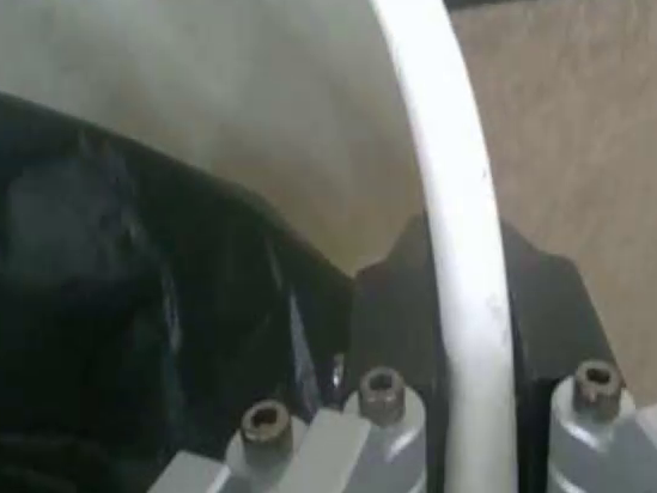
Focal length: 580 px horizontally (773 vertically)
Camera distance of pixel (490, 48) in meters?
Around 0.470m.
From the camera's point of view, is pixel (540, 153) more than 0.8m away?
No.
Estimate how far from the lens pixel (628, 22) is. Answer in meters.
Around 0.442m.
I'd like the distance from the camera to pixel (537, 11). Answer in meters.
Around 0.466m.
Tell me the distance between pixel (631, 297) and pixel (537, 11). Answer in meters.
Around 0.196m.
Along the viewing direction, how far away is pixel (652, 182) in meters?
Around 0.407m.
